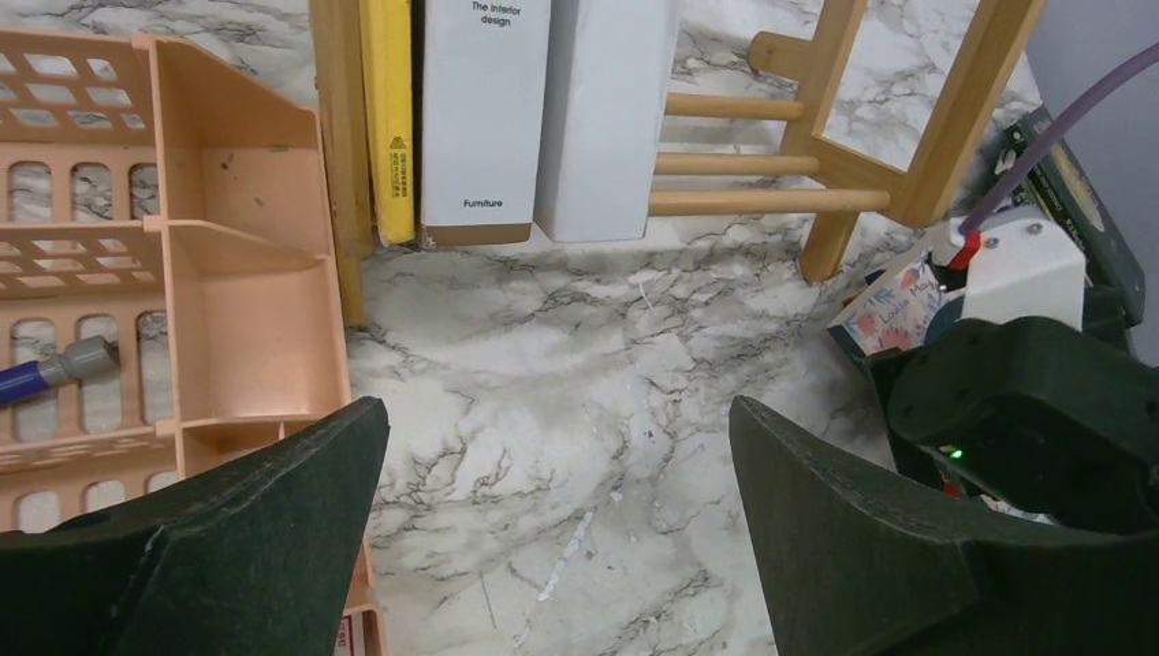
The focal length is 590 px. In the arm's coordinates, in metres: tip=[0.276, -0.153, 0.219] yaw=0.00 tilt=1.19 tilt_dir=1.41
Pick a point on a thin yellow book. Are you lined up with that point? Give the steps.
Thin yellow book: at (384, 82)
Where the gripper would land if it went straight down: (433, 465)
Error right in the image ≈ -0.049 m
Error up in the image ≈ 0.109 m
Image right, in the arm's axes = (cos(yaw), sin(yaw)) = (cos(0.00), sin(0.00)) = (1.000, 0.000)
Image up, in the arm's axes = (-sin(yaw), cos(yaw)) = (0.000, 1.000)
Move = error right × image right + error up × image up = -0.049 × (1.000, 0.000) + 0.109 × (0.000, 1.000) = (-0.049, 0.109) m
Target = tip + move = (0.276, -0.153) + (-0.049, 0.109) = (0.227, -0.044) m
Length of the move = √((-0.049)² + 0.109²) = 0.120 m
Lined up (within 0.02 m)? 0.120 ≥ 0.02, so no
